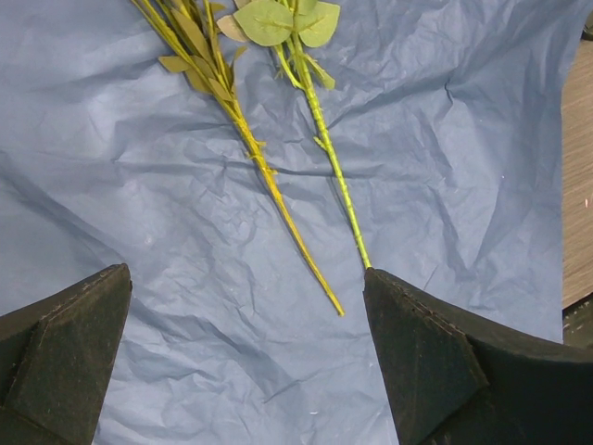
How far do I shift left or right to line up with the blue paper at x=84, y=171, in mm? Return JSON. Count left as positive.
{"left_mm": 116}
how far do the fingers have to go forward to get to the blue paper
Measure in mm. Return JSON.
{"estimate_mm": 129}
